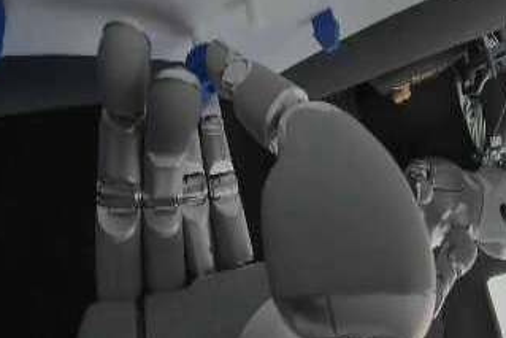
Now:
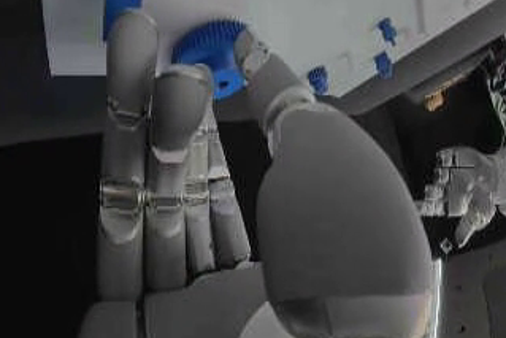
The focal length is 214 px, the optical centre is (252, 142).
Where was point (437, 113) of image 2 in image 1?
[401, 106]
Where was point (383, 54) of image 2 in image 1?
[326, 13]
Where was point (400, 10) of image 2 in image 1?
out of view
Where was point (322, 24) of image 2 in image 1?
out of view
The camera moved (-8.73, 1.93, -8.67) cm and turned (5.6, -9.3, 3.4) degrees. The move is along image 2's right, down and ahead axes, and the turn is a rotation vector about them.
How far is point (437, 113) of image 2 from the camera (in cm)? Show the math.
In image 1: (401, 106)
Lens distortion: too large to triangulate
Estimated depth ~ 213.4 cm
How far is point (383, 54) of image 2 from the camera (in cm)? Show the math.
In image 1: (326, 13)
Lens distortion: too large to triangulate
Estimated depth ~ 23.1 cm
